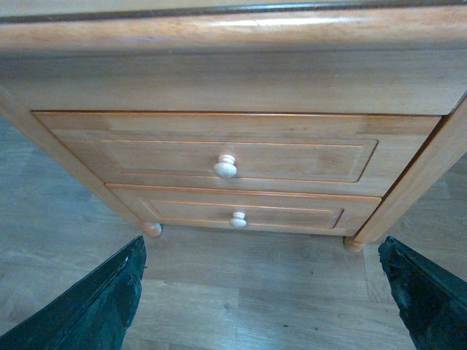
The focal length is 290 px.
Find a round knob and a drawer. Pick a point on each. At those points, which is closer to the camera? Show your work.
Round knob: pixel (224, 169), depth ≈ 30.1 cm
Drawer: pixel (317, 214), depth ≈ 40.4 cm
Compare the depths: 30.1 < 40.4
Closer to the camera: round knob
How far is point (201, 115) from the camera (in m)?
0.246
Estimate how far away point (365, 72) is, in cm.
18.6
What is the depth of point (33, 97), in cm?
25.1
